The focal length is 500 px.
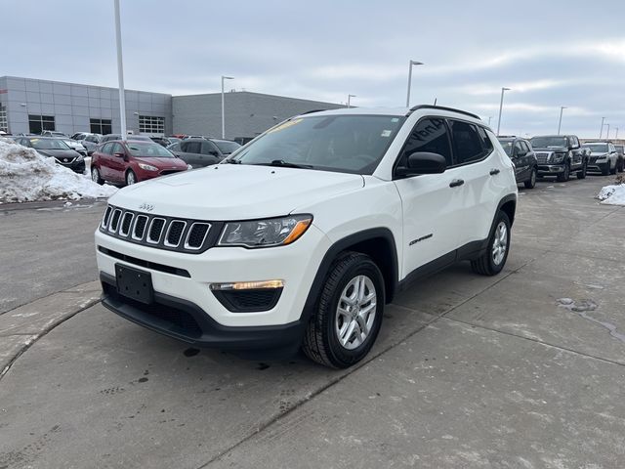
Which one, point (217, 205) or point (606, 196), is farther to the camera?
point (606, 196)

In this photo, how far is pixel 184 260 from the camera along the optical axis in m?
2.89

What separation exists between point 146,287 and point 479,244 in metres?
3.57

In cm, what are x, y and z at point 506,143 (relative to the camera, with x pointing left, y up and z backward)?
(-647, 305, -1666)

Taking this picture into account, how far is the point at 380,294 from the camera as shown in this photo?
146 inches

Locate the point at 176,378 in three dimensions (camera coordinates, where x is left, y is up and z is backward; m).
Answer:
(0.92, -0.98, -3.38)

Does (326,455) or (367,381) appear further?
(367,381)

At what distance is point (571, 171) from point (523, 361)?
21.3 metres

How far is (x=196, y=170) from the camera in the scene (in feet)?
13.9

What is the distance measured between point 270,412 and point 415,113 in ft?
8.98

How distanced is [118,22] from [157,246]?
841 inches

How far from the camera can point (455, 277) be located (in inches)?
231

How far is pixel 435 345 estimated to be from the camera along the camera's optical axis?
3.93 meters

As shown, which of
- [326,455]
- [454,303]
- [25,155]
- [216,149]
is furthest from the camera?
[216,149]

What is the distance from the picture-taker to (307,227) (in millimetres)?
2979

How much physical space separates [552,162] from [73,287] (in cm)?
1966

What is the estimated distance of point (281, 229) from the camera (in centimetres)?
293

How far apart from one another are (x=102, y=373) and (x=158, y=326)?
0.70m

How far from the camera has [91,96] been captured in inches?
2448

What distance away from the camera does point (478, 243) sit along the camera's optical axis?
5.25 m

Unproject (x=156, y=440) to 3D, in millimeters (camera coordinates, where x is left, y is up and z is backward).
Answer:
(845, -1115, -2705)

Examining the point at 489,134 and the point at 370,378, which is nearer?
the point at 370,378

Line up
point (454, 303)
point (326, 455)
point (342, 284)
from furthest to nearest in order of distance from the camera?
1. point (454, 303)
2. point (342, 284)
3. point (326, 455)
